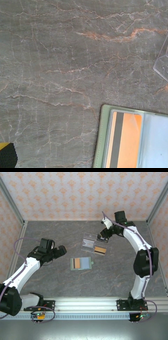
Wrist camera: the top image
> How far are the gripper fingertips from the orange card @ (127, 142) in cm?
17
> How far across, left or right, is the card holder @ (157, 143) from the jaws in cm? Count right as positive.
10
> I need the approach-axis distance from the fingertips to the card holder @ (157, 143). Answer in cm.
14
